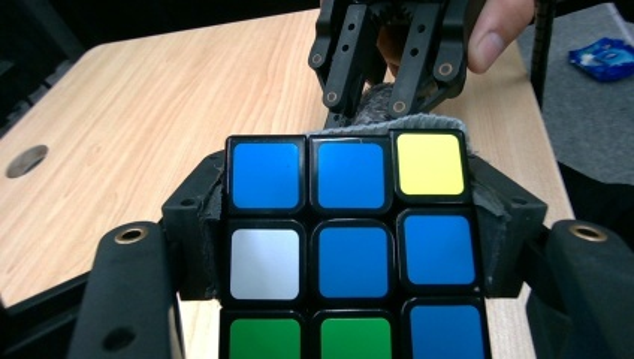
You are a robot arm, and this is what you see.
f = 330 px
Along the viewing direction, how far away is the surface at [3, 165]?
374 mm
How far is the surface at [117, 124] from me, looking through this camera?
369 mm
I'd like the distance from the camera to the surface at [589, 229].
70 mm
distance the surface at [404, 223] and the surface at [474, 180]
24 mm
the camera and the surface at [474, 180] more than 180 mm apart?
No
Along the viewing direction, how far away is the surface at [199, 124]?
333 mm
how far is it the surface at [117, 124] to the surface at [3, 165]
143 mm
